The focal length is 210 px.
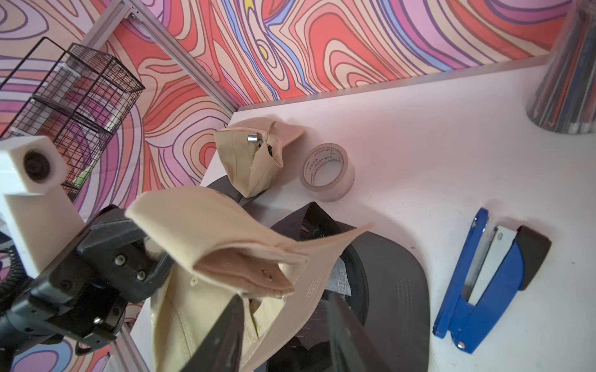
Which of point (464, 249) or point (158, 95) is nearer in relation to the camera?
point (464, 249)

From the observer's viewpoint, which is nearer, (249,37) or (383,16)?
(383,16)

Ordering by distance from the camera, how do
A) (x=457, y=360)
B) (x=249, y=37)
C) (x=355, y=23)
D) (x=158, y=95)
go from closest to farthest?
(x=457, y=360) → (x=355, y=23) → (x=249, y=37) → (x=158, y=95)

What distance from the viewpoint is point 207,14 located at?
49.9 centimetres

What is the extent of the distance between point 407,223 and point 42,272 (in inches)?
15.51

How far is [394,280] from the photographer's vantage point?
280 mm

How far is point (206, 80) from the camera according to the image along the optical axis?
2.274ft

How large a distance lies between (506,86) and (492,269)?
0.904 ft

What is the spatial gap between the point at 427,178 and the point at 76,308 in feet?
1.41

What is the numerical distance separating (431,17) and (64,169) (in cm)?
52.3

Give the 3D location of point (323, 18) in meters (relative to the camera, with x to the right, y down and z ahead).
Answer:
(0.070, -0.309, 0.414)

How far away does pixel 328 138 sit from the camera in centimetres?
48.0

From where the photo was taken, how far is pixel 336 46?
45.2cm

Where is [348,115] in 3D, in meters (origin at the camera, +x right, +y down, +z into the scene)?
(0.138, -0.150, 0.477)

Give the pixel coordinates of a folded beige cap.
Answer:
(251, 157)

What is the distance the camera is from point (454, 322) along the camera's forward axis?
9.24 inches

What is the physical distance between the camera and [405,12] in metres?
0.36

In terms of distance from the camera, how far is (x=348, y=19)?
397mm
